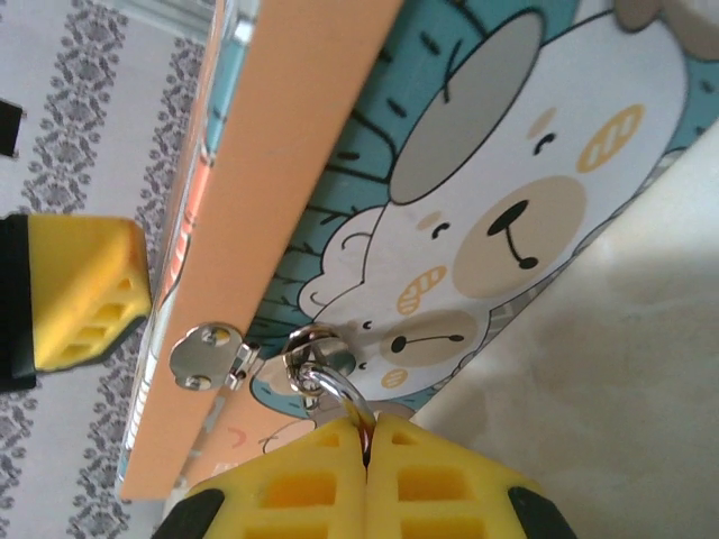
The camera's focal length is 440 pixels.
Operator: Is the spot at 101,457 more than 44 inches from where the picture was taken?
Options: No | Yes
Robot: No
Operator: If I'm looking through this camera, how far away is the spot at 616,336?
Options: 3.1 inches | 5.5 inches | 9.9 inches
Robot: 3.1 inches
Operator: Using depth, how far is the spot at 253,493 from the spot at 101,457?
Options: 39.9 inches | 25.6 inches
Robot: 25.6 inches
